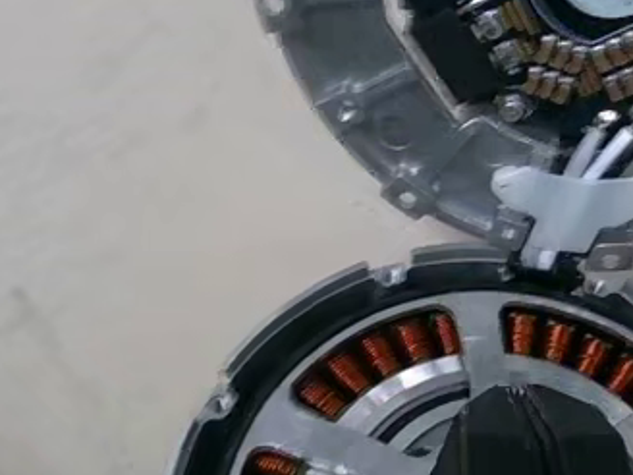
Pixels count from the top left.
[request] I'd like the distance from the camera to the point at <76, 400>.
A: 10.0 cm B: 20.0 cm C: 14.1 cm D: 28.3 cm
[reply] C
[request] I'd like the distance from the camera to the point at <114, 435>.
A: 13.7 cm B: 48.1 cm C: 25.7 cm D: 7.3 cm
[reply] A
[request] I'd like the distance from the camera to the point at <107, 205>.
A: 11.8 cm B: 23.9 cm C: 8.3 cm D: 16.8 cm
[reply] D
